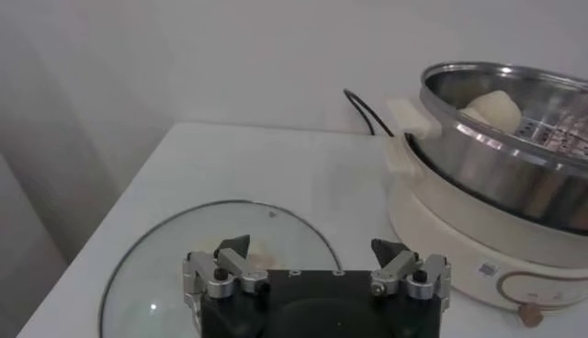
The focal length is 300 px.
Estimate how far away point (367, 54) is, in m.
0.59
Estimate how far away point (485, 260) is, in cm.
34.3
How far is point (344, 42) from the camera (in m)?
0.58
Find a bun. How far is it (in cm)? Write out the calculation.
Position in the image: (491, 109)
Edge pixels: (474, 99), (521, 120)
Size in pixels = √((521 − 474)² + (120 − 99)²) = 51 px
Physical size ≈ 7.0 cm
Distance = focal length × physical size ÷ size in pixels = 300 × 7.0 ÷ 51 = 41.2 cm
